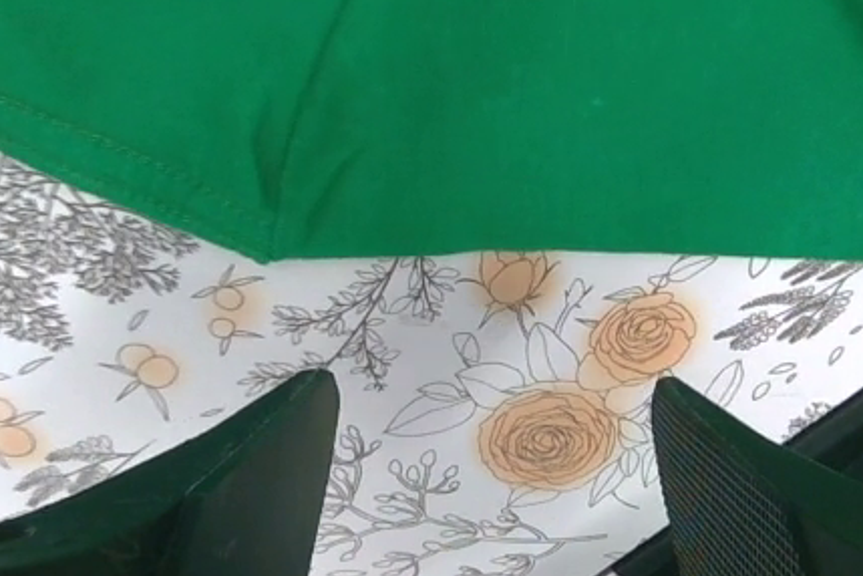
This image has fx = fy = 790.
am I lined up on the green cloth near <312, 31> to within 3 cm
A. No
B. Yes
A

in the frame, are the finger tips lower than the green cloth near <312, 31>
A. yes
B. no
A

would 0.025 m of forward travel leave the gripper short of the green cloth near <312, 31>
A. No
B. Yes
B

